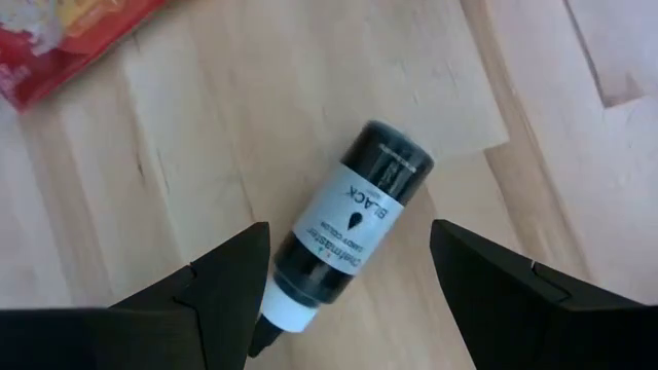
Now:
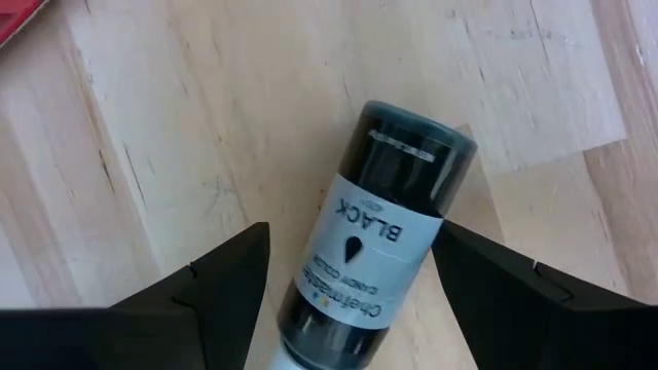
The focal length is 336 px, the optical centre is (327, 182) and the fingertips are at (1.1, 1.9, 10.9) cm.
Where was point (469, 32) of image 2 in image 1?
[405, 73]
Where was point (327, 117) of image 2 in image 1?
[308, 127]
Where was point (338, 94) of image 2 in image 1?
[317, 112]
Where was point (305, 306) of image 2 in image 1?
[300, 250]
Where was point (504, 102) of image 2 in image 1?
[430, 116]
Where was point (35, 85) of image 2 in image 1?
[91, 106]
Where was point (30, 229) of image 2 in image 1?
[70, 217]
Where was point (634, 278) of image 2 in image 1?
[525, 237]
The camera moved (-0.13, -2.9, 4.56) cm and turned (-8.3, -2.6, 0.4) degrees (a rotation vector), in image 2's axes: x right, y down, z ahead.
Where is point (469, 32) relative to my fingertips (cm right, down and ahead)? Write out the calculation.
In image 1: (405, 73)
Lens distortion: small
With the camera's turn undone = (405, 73) rotated by (8.3, 2.6, -0.4) degrees = (426, 14)
Shift in x = 426 - 469 = -43 px
Pixels from centre = 426 - 327 = 99 px
Depth = (focal length * move right - pixels from centre * move ahead) / shift = (336 * (-0.13) - 99 * 4.56) / (-43) = (-43.68 - 451.44) / (-43) = -495.12 / (-43) = 11.5 cm
Right of the camera = (x - centre x) * depth / focal length = (469 - 327) * 11.5 / 336 = 4.9 cm
Down from the camera = (y - centre y) * depth / focal length = (32 - 182) * 11.5 / 336 = -5.1 cm
Offset = (right, down, depth) - fingertips = (4.9, -5.1, 11.5) - (1.1, 1.9, 10.9) = (3.8, -7.0, 0.6) cm
Between the fingers? no
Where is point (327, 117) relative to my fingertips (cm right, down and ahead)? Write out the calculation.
In image 1: (308, 127)
Lens distortion: small
With the camera's turn undone = (308, 127) rotated by (8.3, 2.6, -0.4) degrees = (322, 76)
Shift in y = 76 - 117 = -41 px
Pixels from centre = 76 - 182 = -106 px
Depth = (focal length * move down - pixels from centre * move ahead) / shift = (336 * (-2.9) - (-106) * 4.56) / (-41) = (-974.4 - (-483.36)) / (-41) = -491.04 / (-41) = 12.0 cm
Right of the camera = (x - centre x) * depth / focal length = (327 - 327) * 12.0 / 336 = 0.0 cm
Down from the camera = (y - centre y) * depth / focal length = (117 - 182) * 12.0 / 336 = -2.3 cm
Offset = (right, down, depth) - fingertips = (0.0, -2.3, 12.0) - (1.1, 1.9, 10.9) = (-1.1, -4.2, 1.1) cm
Between the fingers? no
